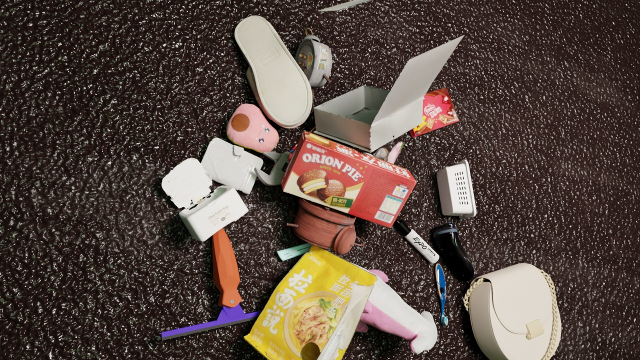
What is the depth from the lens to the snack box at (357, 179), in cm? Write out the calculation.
Opposite edges: (290, 159), (405, 202)
Physical size across the line of sight ≈ 24.0 cm
Apparent size = √((405 − 290)² + (202 − 159)²) = 123 px
Focal length ≈ 460 px
Depth = focal length × physical size / apparent size = 460 × 24.0 / 123 = 89.8 cm
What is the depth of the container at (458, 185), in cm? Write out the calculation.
Opposite edges: (452, 165), (461, 218)
Physical size across the line of sight ≈ 12.2 cm
Apparent size = √((461 − 452)² + (218 − 165)²) = 54 px
Depth = focal length × physical size / apparent size = 460 × 12.2 / 54 = 103.9 cm
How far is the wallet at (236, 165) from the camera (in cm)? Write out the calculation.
Opposite edges: (203, 155), (257, 177)
Physical size across the line of sight ≈ 11.6 cm
Apparent size = √((257 − 203)² + (177 − 155)²) = 58 px
Depth = focal length × physical size / apparent size = 460 × 11.6 / 58 = 92.0 cm
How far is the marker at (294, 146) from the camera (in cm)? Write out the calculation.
Opposite edges: (313, 126), (281, 169)
Physical size across the line of sight ≈ 11.5 cm
Apparent size = √((313 − 281)² + (169 − 126)²) = 54 px
Depth = focal length × physical size / apparent size = 460 × 11.5 / 54 = 98.0 cm
